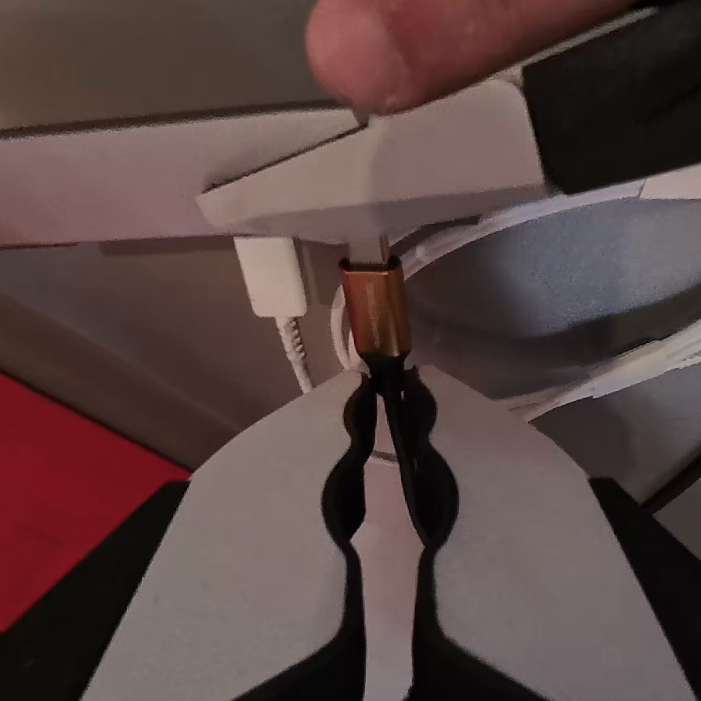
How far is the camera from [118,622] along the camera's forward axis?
0.072 metres

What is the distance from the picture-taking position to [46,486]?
0.590 ft

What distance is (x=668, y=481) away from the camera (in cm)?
19.6

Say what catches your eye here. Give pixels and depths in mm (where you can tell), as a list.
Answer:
- grey hub [85,186]: 128 mm
- white plug [269,280]: 130 mm
- black cable [399,454]

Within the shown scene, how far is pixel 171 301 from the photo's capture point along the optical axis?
188mm

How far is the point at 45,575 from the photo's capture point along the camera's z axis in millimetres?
158

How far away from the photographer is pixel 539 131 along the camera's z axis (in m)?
0.076
